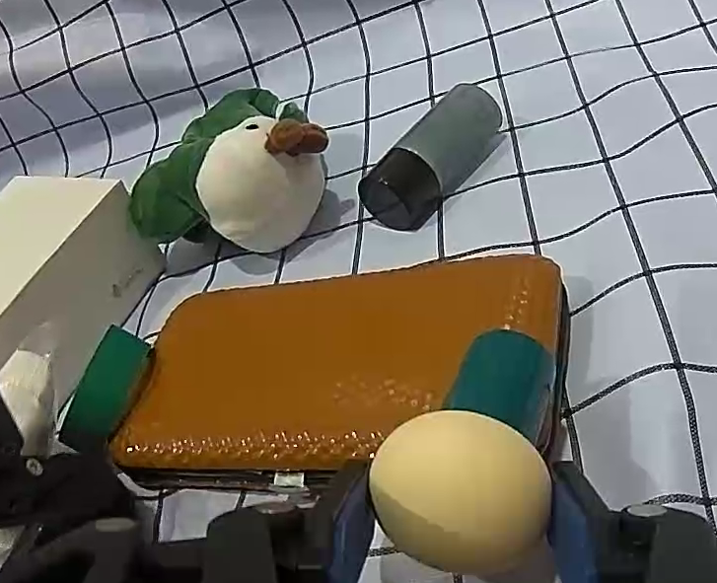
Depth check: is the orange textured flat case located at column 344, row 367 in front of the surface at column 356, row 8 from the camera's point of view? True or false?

true

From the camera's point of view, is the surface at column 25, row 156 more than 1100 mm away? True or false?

false

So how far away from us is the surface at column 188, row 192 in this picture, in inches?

11.9 in

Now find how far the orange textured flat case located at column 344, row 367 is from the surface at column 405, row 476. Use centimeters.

10.2 cm

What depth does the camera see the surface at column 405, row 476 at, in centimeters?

12.1 cm

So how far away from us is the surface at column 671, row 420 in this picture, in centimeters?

17.7 cm

